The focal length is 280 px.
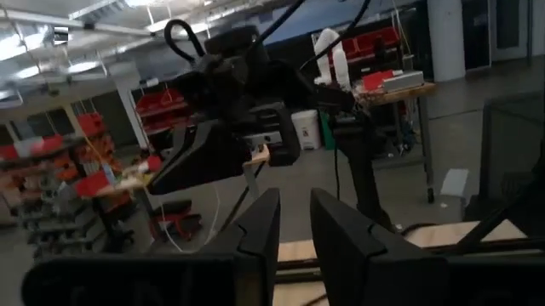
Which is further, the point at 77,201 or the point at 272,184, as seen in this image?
the point at 272,184

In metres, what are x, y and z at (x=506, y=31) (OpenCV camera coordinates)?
(4.384, -2.363, 5.164)

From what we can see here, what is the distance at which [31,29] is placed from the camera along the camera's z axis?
3.933m

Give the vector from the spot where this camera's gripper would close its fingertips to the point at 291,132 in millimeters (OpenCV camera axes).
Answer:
(5, -40, 140)

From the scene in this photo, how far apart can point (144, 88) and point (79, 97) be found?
3.521 ft

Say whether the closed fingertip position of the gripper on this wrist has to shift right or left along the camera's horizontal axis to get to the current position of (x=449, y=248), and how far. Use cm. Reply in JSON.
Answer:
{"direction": "right", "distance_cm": 41.8}

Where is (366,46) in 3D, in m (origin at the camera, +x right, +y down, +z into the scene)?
(1.460, -1.739, 4.355)

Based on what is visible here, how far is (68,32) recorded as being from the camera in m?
4.186

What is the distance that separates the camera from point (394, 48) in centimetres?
418.0

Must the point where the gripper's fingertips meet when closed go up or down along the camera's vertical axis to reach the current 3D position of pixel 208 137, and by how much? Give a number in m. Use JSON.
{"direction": "up", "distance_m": 0.036}

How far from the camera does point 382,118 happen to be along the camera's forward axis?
141.34 inches

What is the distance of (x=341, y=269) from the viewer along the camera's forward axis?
0.074 metres

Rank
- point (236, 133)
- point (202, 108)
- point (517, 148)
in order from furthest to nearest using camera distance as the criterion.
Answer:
point (517, 148) → point (202, 108) → point (236, 133)

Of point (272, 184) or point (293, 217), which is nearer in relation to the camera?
point (293, 217)

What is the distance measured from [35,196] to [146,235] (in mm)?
1207

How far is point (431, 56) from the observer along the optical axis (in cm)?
524.7

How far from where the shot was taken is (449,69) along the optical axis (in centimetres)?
523.8

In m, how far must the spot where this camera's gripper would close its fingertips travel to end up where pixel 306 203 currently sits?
3.067

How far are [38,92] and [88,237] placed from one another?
9.835 feet

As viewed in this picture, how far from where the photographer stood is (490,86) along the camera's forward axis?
4.857m

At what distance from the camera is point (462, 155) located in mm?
2999

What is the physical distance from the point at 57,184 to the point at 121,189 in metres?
0.870

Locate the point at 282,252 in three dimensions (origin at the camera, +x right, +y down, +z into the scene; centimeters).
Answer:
(2.5, 31.8, 90.8)

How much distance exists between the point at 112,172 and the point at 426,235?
9.028 feet

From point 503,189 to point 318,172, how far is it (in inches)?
102.46

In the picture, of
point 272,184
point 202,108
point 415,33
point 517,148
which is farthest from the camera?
point 415,33

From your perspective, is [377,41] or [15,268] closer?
[15,268]
